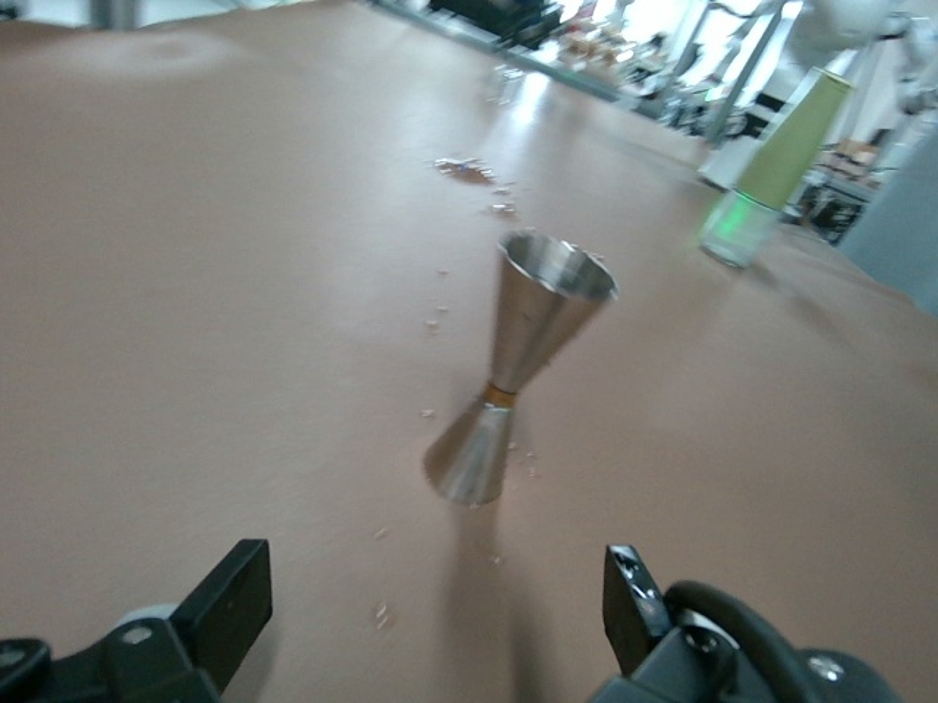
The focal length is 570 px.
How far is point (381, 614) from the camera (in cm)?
20.7
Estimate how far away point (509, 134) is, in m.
0.915
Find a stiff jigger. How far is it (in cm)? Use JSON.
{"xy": [532, 318], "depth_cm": 20.5}
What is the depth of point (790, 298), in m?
0.715
